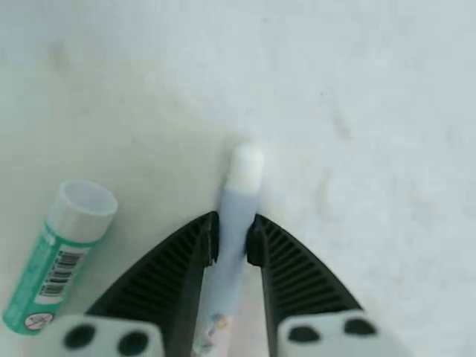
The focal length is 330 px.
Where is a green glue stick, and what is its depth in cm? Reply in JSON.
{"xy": [82, 212], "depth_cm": 11.4}
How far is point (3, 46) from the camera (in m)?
0.120
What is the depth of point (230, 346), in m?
0.152
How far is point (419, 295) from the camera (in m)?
0.133
